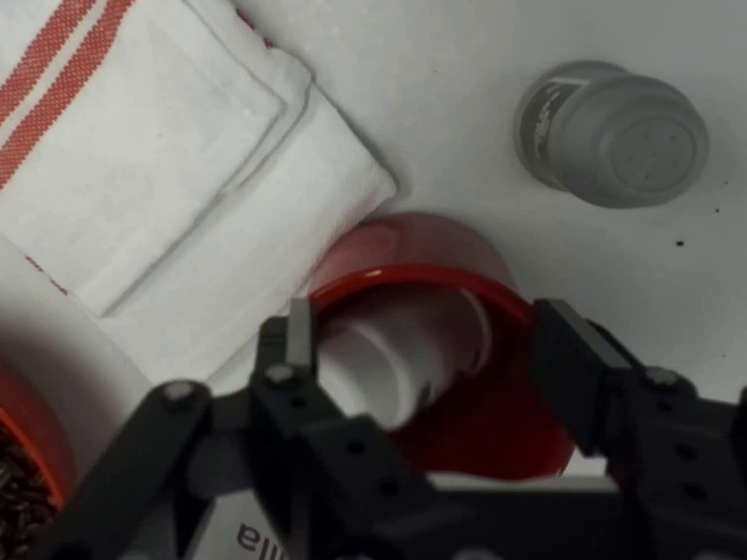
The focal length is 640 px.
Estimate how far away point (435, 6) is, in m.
0.22
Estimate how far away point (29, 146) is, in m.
0.25
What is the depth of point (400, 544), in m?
0.07
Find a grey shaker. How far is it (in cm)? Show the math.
Position in the image: (626, 135)
Edges: (590, 203), (633, 73)
Apparent size = √((633 - 590)² + (203 - 73)²) = 137 px
Real size ≈ 3.6 cm
Depth = focal length × real size / apparent size = 640 × 3.6 / 137 = 16.8 cm
